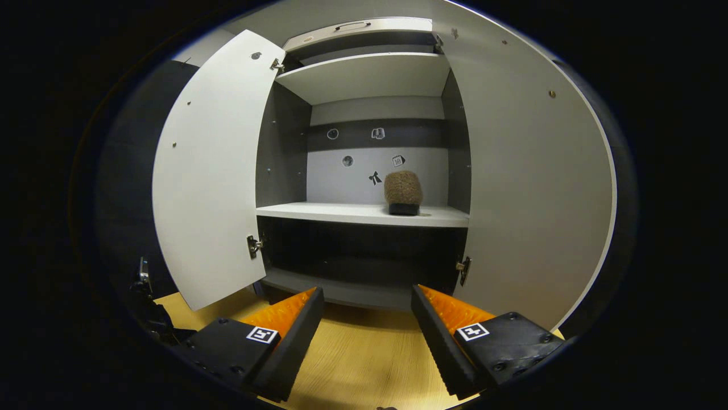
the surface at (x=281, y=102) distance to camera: 17 in
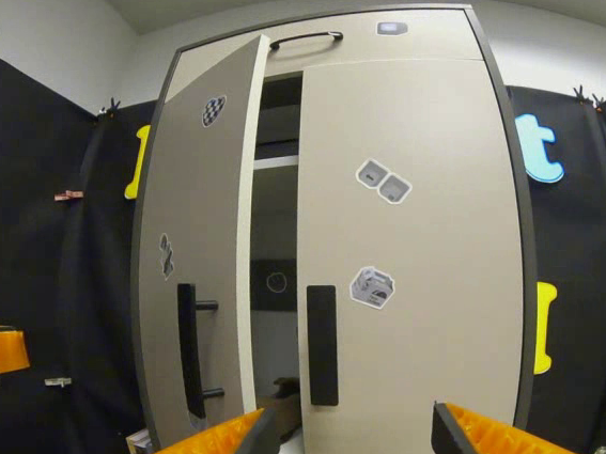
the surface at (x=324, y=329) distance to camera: 14 in
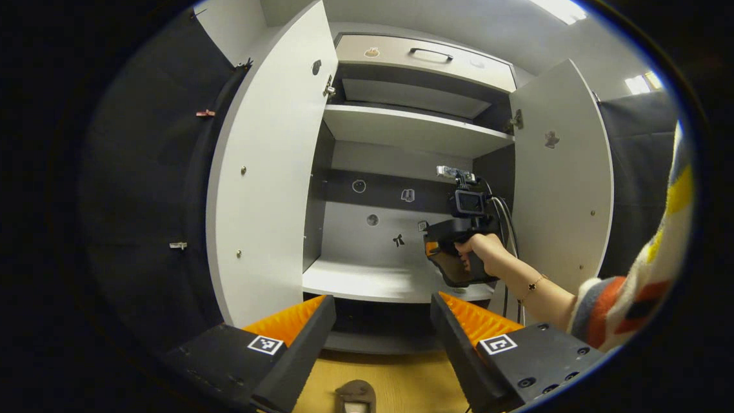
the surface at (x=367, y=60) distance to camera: 16 in
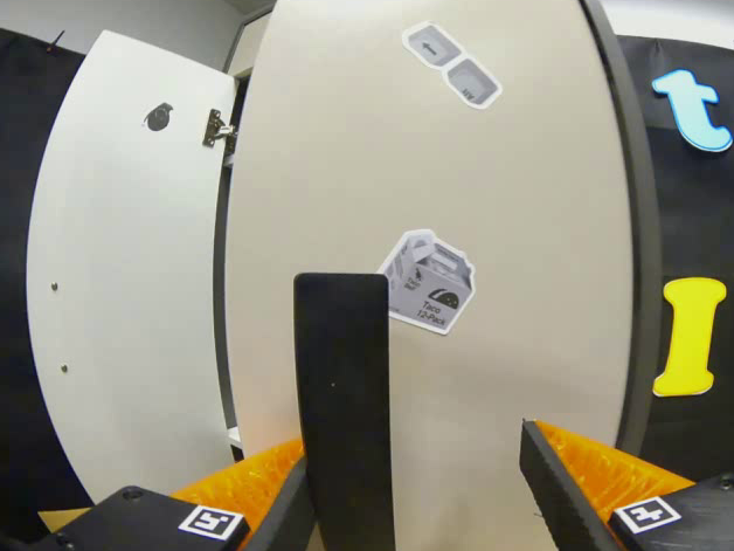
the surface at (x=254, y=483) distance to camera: 4 in
